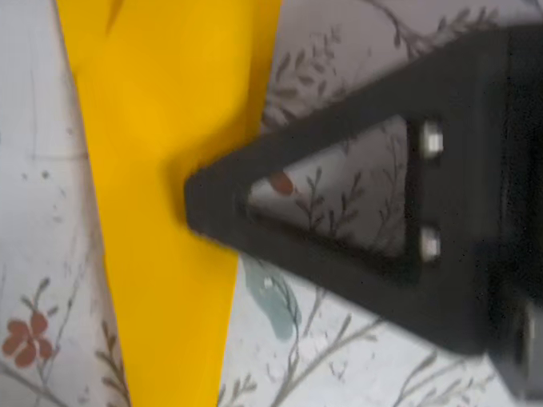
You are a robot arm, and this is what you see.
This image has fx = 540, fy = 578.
Input: Depth estimate for the plane at <164, 75>, please. Answer in inches. Just the number.
Output: 6.1
Input: Which of the spot at <370, 11> and the spot at <42, 347> is the camera farther from?
Output: spot at <370, 11>
Input: Tell me which of the spot at <349, 241> and the spot at <61, 348> sits nearer to the lens.
Output: spot at <61, 348>
Input: what depth is the spot at <445, 361> at
Answer in inches. Just the number.
Output: 6.9
Input: Camera-to-spot at <31, 13> range in inches? Just the number.
Output: 5.9
Input: Could you estimate how far the spot at <17, 247> is from the camera in inches? Just the number.
Output: 5.3
Input: Any idea how far the plane at <164, 75> is from the spot at <370, 11> in inches? Just the number.
Output: 3.1
